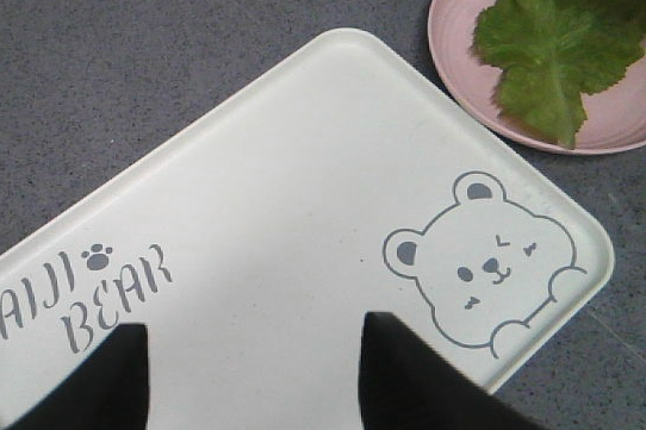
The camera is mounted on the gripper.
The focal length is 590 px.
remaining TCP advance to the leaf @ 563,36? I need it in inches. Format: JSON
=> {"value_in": 14.2}
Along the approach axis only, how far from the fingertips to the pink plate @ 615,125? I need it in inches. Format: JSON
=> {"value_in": 12.4}
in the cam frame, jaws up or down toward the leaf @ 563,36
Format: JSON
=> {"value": "up"}
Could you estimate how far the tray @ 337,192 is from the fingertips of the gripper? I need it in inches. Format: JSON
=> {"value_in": 12.1}
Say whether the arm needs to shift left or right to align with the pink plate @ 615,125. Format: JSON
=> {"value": "right"}
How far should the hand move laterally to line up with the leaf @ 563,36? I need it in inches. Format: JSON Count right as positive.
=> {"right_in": 9.6}
